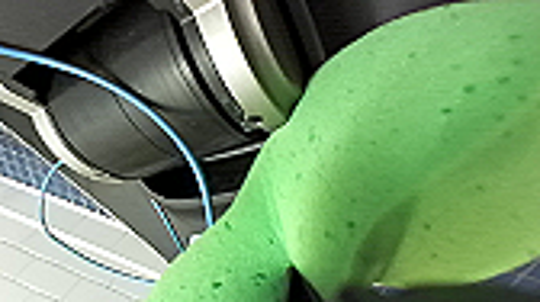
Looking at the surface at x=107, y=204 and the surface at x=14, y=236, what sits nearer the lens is the surface at x=107, y=204.
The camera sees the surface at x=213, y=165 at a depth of 29.8 cm.
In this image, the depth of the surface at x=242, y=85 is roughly 13.7 cm.
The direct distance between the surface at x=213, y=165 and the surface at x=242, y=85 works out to 17.3 cm.
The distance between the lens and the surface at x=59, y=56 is 16.6 cm.
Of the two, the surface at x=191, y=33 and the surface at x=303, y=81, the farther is the surface at x=303, y=81.
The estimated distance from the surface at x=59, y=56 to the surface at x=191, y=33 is 9.3 cm.
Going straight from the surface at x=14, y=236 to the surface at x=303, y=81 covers 106.8 cm.
